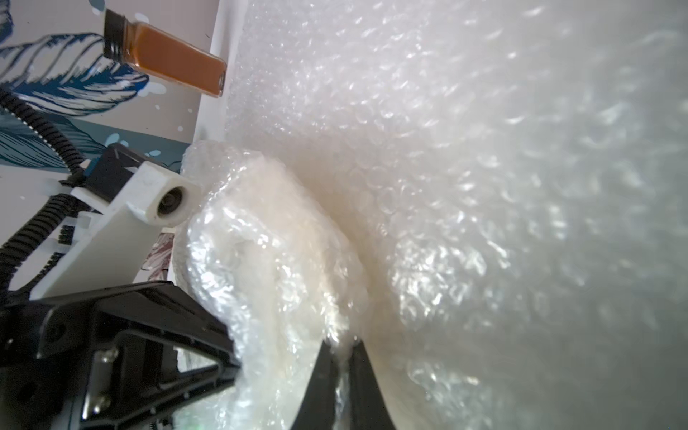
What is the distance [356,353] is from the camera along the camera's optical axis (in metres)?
0.082

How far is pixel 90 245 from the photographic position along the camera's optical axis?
0.402 feet

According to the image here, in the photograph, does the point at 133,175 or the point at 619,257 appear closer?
the point at 619,257

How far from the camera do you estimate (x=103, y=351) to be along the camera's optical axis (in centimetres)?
11.1

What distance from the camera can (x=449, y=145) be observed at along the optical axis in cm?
8.1

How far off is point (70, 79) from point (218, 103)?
0.233 meters

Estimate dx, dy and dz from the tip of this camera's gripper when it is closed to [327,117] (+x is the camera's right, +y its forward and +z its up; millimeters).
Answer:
(-8, 32, 98)

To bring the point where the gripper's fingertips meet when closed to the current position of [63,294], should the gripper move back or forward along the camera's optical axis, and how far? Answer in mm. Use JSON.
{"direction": "forward", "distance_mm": 24}

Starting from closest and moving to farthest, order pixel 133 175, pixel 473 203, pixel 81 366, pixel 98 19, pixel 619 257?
pixel 619 257 < pixel 473 203 < pixel 81 366 < pixel 133 175 < pixel 98 19

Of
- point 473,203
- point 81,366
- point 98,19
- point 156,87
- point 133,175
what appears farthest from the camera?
point 156,87

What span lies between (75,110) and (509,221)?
1.809 feet

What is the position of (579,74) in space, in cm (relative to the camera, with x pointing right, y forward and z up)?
(6.0, 6.0, 3.2)

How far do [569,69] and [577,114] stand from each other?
0.011m

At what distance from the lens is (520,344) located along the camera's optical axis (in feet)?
0.233

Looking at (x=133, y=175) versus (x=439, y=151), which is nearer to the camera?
(x=439, y=151)

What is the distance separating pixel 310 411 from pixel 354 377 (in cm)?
1.6

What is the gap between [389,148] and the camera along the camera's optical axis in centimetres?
9.8

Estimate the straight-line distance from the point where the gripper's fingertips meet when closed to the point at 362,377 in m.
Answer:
0.024

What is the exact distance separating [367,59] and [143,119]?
464 millimetres

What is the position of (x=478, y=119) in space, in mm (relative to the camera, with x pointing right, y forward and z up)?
(43, 75, 27)

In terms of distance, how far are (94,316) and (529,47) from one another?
198 millimetres

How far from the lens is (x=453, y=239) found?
0.266ft

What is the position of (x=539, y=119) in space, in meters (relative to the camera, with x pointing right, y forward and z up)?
(0.053, 0.065, 0.023)

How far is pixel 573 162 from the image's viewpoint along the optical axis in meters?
0.060

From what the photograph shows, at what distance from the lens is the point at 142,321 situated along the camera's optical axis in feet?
0.402

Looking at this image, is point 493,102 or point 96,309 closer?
point 493,102

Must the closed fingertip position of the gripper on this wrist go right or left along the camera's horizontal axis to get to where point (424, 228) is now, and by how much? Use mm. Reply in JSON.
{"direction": "right", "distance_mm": 30}
